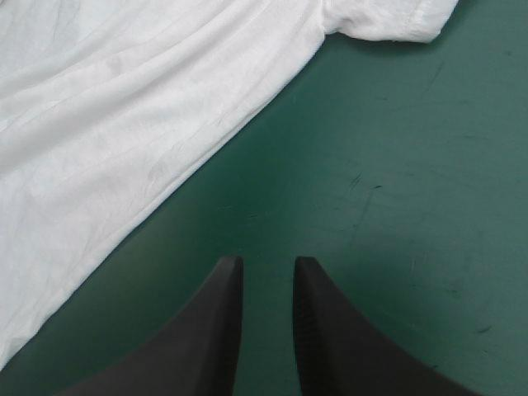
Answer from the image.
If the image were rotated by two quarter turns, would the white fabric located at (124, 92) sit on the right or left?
right
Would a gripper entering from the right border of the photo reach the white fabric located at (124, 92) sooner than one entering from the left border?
no
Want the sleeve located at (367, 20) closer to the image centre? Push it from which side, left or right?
right
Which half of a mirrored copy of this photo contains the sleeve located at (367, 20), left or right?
left
